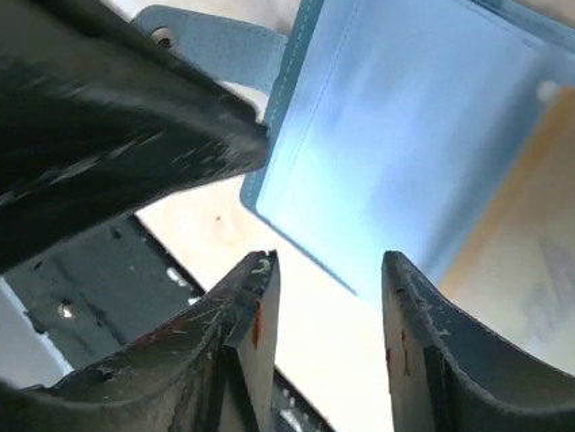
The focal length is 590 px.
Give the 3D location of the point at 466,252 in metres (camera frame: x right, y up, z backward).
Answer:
(0.052, -0.011, -0.168)

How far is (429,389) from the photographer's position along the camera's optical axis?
0.087m

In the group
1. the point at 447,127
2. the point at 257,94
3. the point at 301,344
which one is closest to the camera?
the point at 447,127

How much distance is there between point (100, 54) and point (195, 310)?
53 mm

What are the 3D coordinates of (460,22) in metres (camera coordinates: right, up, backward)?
(0.046, 0.051, -0.149)

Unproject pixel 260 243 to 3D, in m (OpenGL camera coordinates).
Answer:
(-0.010, -0.010, -0.227)

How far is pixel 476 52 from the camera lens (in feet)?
0.486

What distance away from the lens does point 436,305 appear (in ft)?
0.340

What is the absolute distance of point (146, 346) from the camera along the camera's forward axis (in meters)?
0.090

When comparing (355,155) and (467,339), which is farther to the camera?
(355,155)

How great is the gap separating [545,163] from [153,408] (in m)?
0.122

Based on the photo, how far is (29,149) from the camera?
0.126 metres

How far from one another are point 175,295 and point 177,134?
14.4 cm

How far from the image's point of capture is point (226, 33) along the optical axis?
183mm

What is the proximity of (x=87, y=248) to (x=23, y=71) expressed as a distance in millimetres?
217

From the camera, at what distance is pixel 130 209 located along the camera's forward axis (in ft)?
0.493

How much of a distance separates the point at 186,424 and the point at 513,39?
4.79 inches

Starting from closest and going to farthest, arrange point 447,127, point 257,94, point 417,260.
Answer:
1. point 447,127
2. point 417,260
3. point 257,94

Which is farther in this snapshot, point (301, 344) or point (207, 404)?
point (301, 344)

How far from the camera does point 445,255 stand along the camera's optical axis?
17.2cm

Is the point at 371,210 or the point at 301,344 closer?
the point at 371,210

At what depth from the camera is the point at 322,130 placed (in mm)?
187

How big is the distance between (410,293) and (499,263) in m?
0.065
